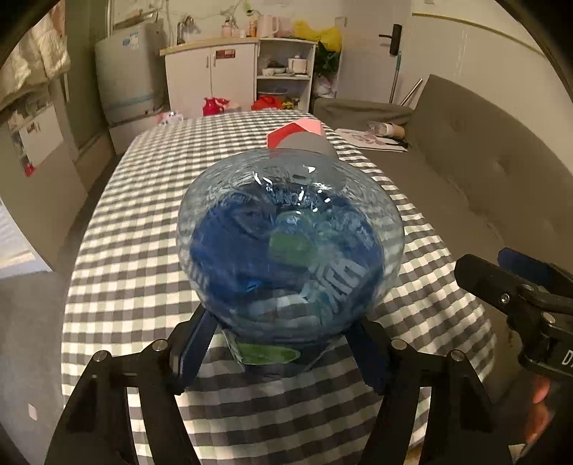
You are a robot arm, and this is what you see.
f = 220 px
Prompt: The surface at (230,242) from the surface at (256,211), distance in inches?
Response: 0.5

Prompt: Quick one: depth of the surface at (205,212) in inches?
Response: 2.8

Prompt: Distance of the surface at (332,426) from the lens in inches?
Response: 3.8

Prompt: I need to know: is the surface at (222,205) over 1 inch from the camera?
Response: Yes

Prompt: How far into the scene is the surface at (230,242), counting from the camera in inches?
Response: 2.7

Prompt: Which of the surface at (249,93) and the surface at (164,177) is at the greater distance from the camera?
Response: surface at (249,93)

